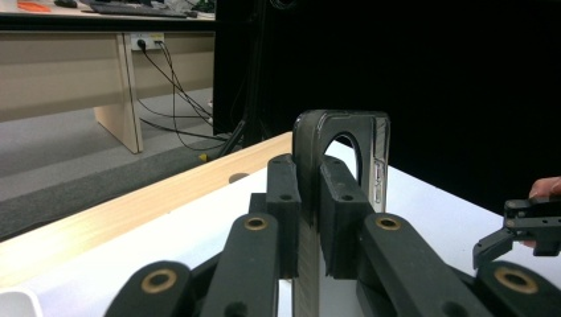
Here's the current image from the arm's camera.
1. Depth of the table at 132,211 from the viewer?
41.7 cm
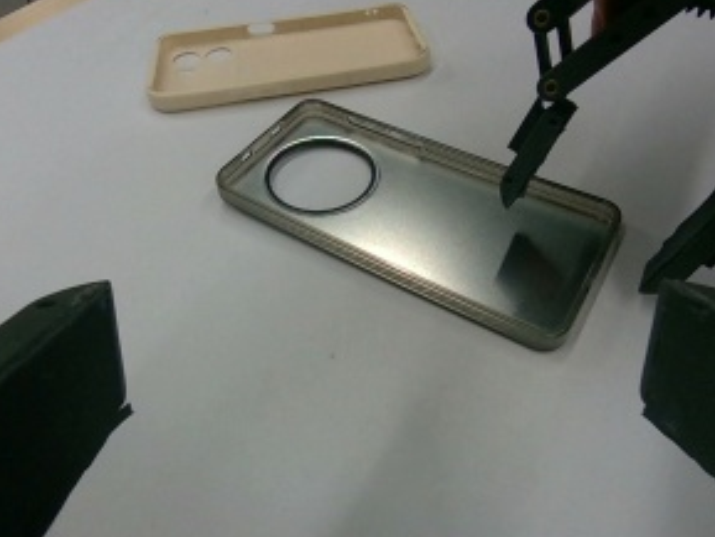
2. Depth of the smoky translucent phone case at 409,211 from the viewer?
24.8 cm
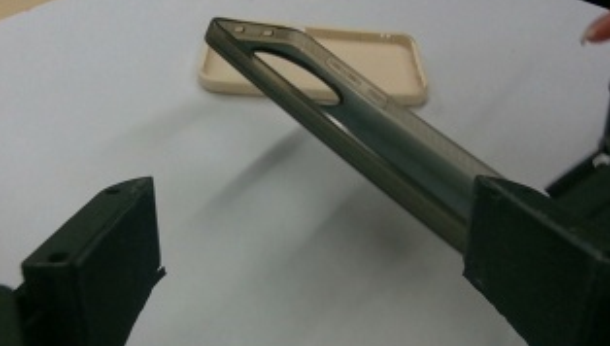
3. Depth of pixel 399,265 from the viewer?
23.3 cm
